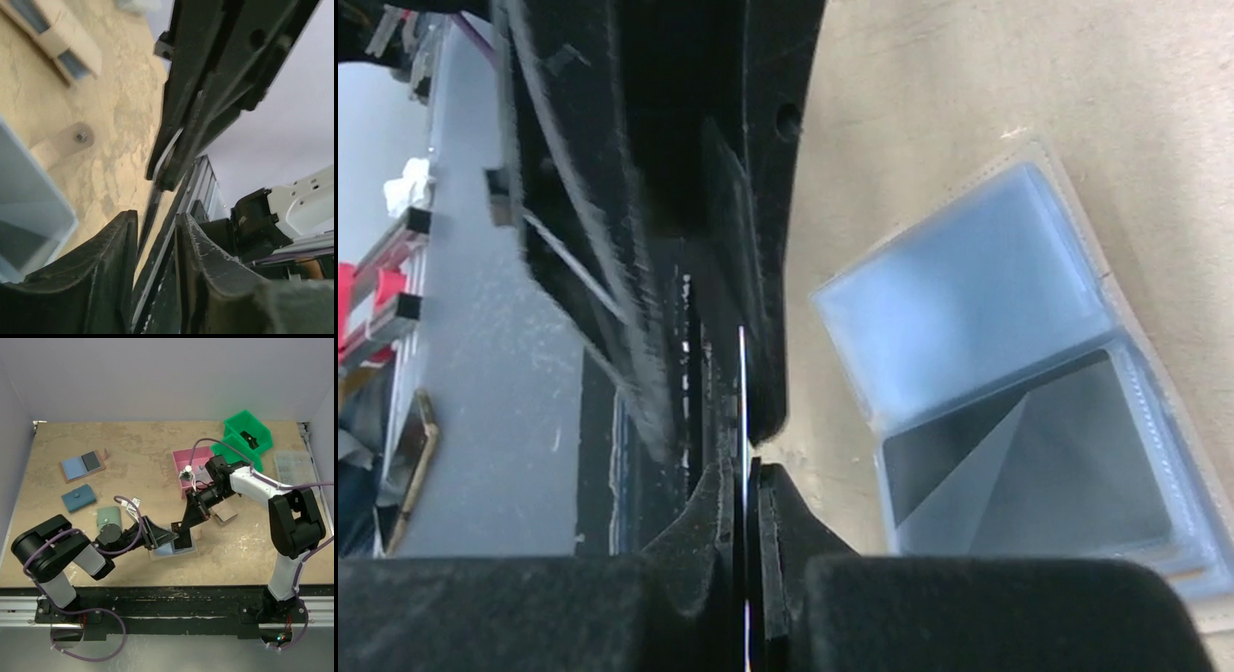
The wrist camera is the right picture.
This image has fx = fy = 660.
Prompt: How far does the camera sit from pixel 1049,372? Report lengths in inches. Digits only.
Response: 8.1

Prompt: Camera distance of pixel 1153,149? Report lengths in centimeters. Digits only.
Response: 21.2

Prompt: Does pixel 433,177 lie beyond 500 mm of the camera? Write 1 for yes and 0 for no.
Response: 1

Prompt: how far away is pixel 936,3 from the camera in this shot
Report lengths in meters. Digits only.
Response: 0.285

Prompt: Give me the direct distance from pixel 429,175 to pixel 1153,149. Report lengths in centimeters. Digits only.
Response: 81.3

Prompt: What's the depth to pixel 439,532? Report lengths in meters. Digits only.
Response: 0.585

